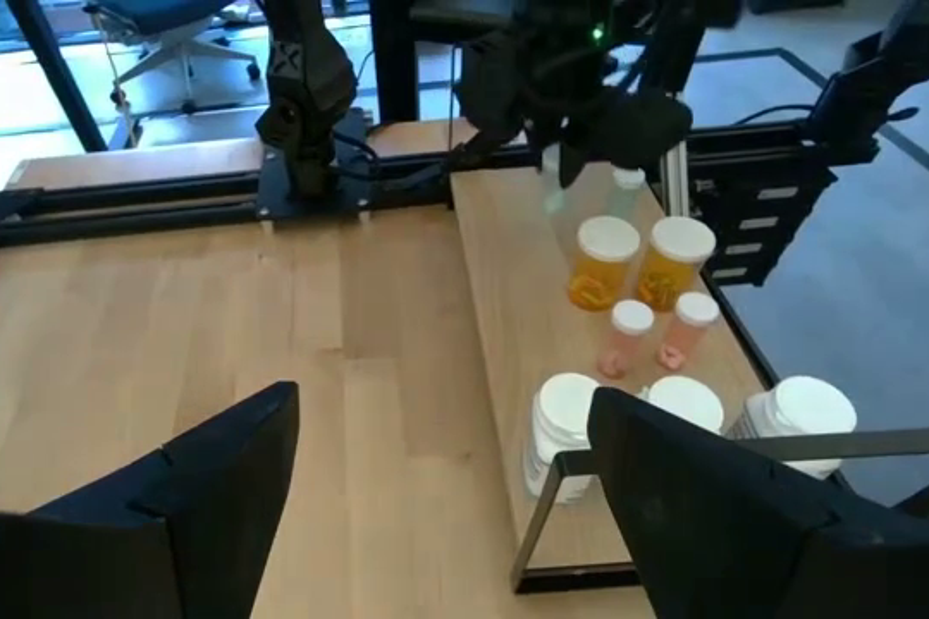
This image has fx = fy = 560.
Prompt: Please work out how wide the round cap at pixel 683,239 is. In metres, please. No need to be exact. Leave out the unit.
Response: 0.05

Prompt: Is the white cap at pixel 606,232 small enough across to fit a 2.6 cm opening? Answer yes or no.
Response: no

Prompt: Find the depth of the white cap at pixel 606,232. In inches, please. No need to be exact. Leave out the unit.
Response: 17

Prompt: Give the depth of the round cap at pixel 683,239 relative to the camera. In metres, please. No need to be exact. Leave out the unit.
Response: 0.41

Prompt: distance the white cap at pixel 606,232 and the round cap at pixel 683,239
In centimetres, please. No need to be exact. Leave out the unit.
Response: 6

